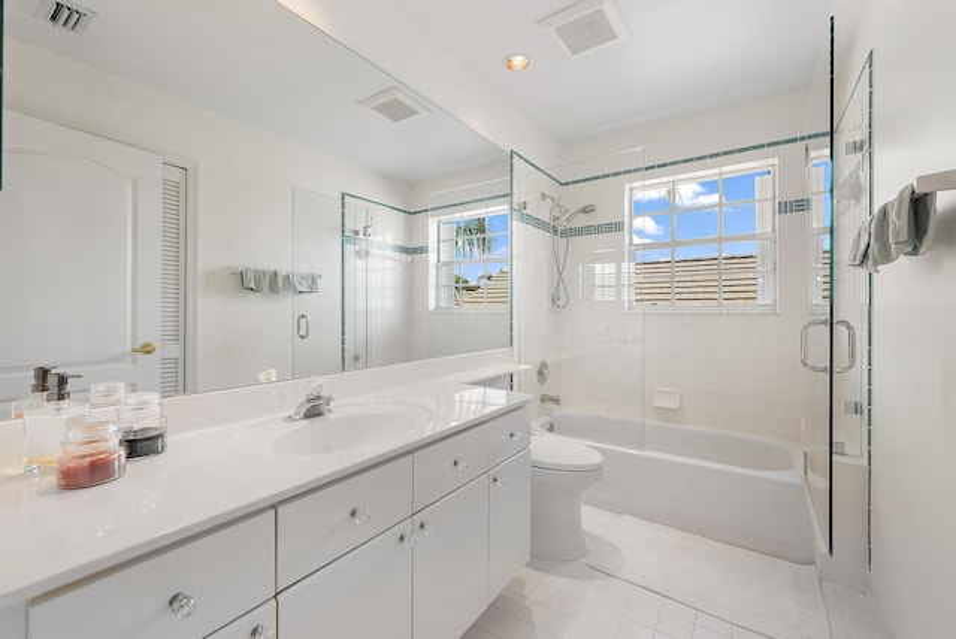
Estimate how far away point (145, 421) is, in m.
0.94
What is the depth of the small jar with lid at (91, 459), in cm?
78.6
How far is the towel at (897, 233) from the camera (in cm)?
100.0
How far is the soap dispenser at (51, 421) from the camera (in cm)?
83.9
